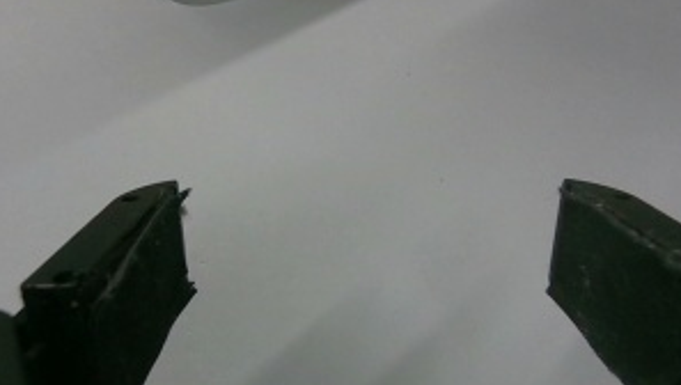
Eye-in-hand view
The distance between the lens and pixel [120, 8] is two hundred forty-four millimetres.
Pixel [574, 35] lies at roughly two hundred thirty-one millimetres from the camera.
From the viewpoint of this photo, pixel [74, 333] is sixty-four millimetres away.
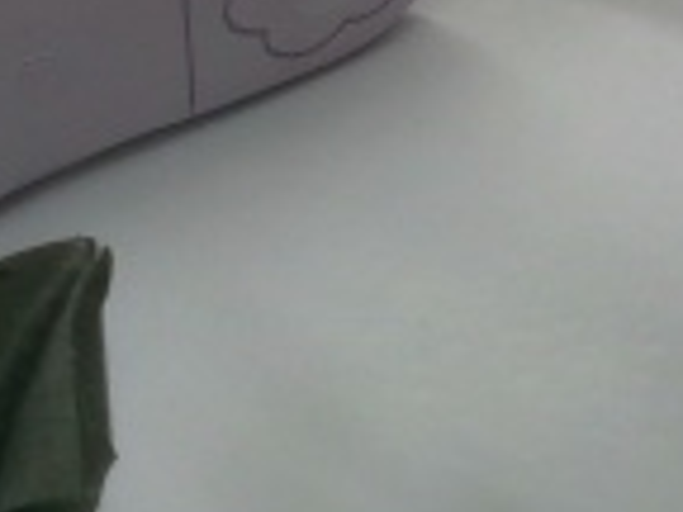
The distance between the lens and pixel [258, 376] is one hundred fifty-nine millimetres.
Pixel [562, 362] lies at roughly one hundred fifty-eight millimetres from the camera.
From the viewpoint of this photo, pixel [680, 239] is one hundred seventy millimetres away.
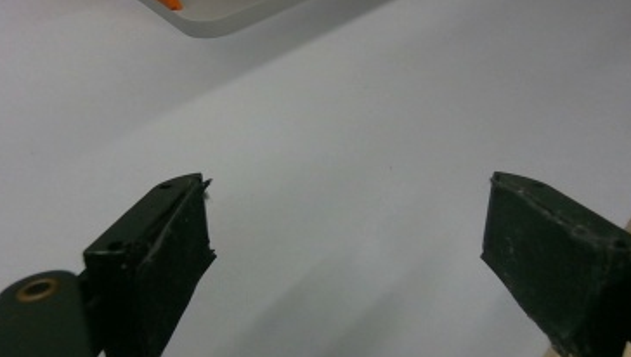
The distance between the lens and pixel [314, 196] is one hundred sixty-three millimetres.
Pixel [503, 108] lies at roughly one hundred ninety-eight millimetres from the camera.
From the viewpoint of this photo, pixel [375, 309] is one hundred thirty-two millimetres away.
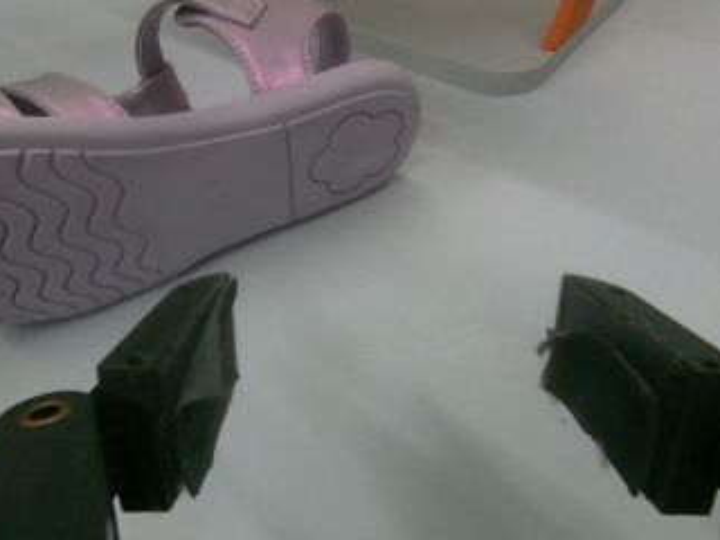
The distance between the lens and pixel [48, 318] is one hundred fifty-nine millimetres.
Pixel [439, 469] lies at roughly one hundred thirty-two millimetres from the camera.
From the viewpoint of this photo, pixel [127, 502] is sixty-eight millimetres away.
